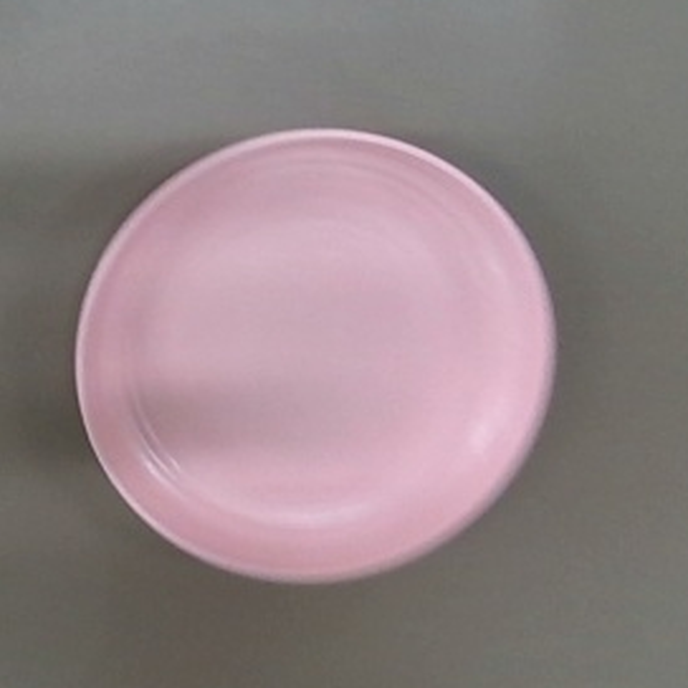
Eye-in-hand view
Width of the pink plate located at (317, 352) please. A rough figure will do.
That'd be about 20 cm.
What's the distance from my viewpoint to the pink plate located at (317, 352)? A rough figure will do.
Around 43 cm.
